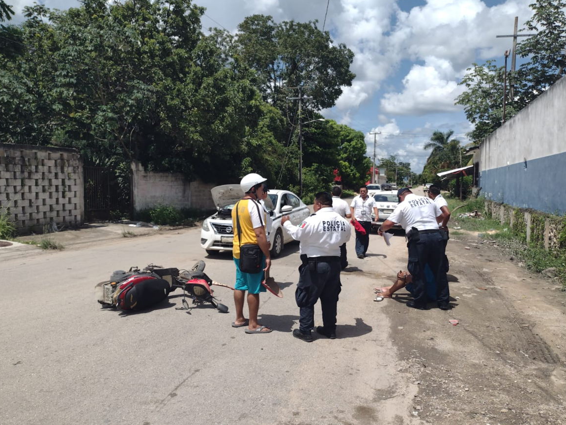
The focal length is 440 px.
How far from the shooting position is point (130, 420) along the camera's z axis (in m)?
3.25

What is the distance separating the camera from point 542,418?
3473 millimetres

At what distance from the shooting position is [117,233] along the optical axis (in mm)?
15247

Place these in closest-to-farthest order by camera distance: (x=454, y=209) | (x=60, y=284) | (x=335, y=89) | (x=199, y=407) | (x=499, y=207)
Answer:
(x=199, y=407), (x=60, y=284), (x=499, y=207), (x=454, y=209), (x=335, y=89)

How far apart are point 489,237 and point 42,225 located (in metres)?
14.6

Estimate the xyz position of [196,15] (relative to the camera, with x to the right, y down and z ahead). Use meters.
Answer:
(-4.04, -9.19, 20.54)

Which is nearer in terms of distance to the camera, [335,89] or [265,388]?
[265,388]

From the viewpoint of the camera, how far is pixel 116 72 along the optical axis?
1756 centimetres

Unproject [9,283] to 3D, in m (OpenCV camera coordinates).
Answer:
(-4.73, 1.21, 7.58)

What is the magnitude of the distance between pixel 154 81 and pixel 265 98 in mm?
24078

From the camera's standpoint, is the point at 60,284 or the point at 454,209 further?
the point at 454,209

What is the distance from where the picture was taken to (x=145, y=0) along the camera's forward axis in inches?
781

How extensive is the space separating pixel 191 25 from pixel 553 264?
18.0 m

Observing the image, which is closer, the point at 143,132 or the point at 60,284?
the point at 60,284

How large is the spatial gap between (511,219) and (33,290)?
1367cm

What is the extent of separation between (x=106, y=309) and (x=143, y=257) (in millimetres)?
4458

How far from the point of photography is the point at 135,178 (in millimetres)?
18561

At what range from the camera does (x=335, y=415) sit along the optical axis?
3.40 meters

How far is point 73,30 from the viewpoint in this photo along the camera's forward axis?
52.7 feet

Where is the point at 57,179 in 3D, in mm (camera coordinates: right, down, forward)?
(-7655, -1127, 14867)

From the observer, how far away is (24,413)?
332cm

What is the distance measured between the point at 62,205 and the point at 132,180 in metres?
3.80

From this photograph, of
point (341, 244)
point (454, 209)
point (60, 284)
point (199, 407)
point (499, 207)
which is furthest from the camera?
point (454, 209)
